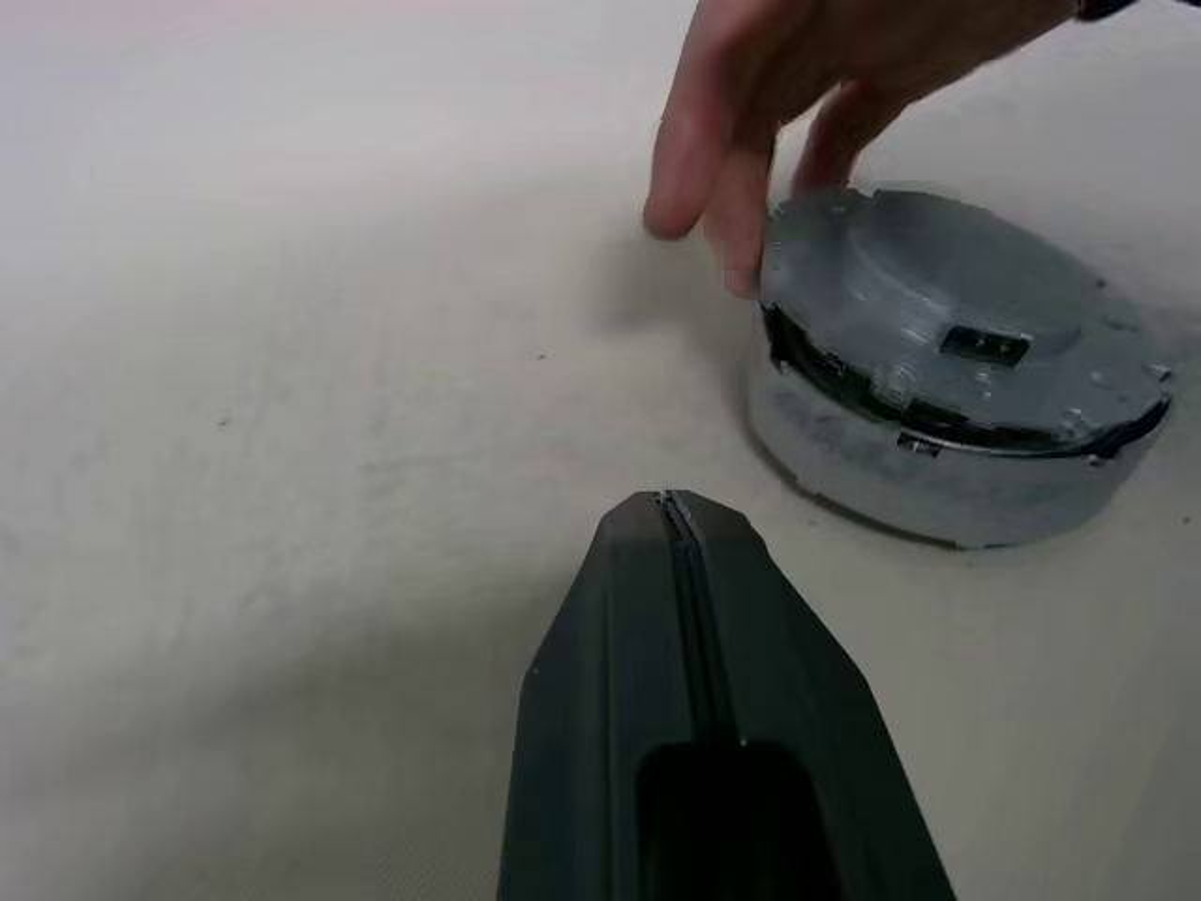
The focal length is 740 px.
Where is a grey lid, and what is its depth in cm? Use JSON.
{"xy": [929, 310], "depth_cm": 14.5}
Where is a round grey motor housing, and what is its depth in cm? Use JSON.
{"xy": [939, 472], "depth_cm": 14.2}
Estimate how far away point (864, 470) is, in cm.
15.0
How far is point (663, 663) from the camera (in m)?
0.06
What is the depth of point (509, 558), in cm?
15.9
